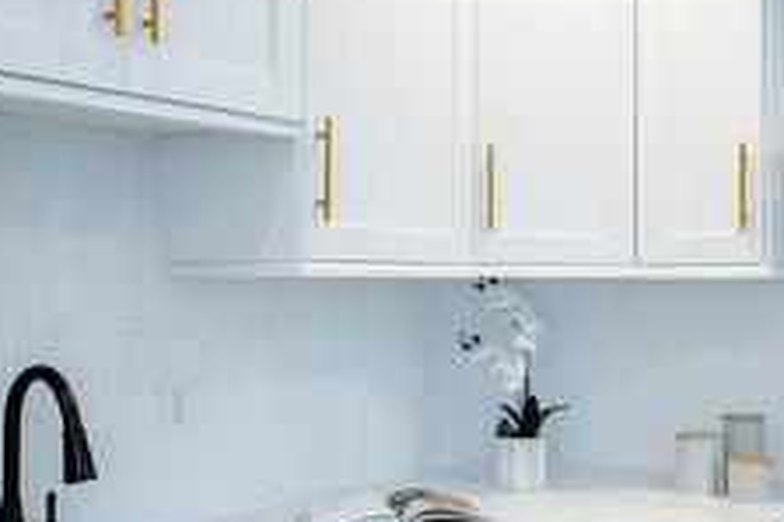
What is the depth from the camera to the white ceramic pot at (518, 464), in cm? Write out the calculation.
Opposite edges: (521, 437), (521, 492)
True size parallel to the image plane: about 12.4 cm
Size in the image = 492 - 437 = 55 px
Focal length: about 1050 px
Distance = focal length * true size / size in the image = 1050 * 12.4 / 55 = 236.7 cm
